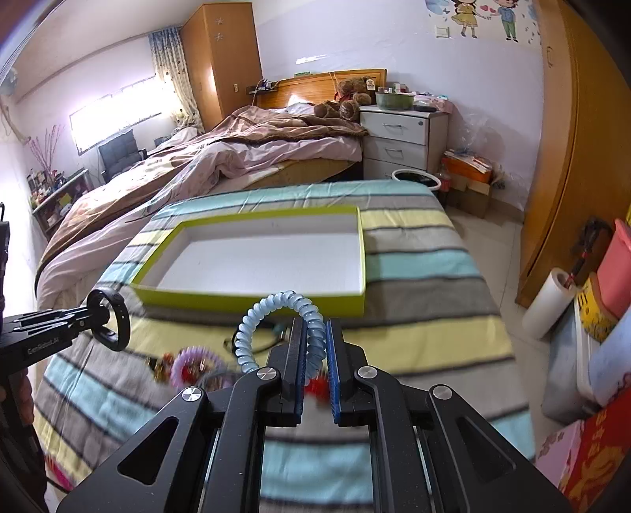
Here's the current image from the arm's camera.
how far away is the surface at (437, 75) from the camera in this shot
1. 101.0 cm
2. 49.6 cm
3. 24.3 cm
1
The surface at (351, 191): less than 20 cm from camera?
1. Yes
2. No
2
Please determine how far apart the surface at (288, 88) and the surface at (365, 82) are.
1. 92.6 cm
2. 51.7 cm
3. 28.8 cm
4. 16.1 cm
1
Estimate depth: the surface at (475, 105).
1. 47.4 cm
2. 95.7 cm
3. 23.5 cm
2
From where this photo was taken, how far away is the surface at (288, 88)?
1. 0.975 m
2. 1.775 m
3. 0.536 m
2
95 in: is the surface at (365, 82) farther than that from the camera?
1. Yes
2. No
2
